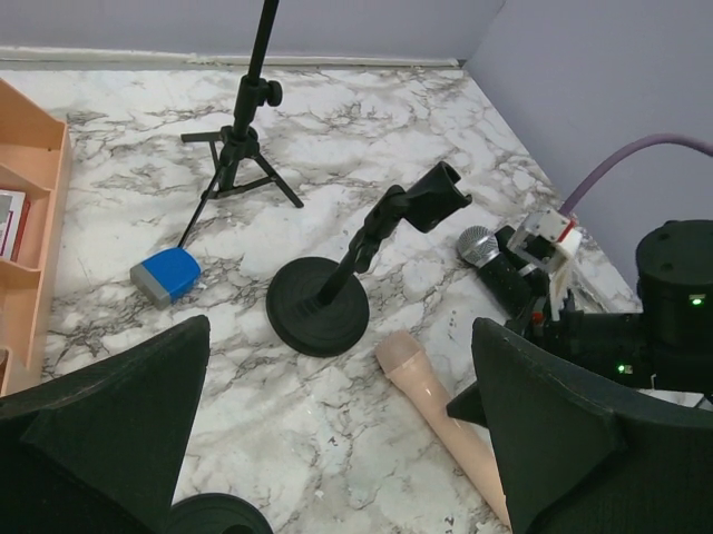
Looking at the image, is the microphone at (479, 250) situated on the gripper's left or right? right
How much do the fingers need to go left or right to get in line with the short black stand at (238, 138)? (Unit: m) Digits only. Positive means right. -0.108
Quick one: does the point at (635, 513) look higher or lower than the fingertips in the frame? lower
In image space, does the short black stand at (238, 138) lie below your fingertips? no
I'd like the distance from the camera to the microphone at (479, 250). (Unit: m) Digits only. 0.561
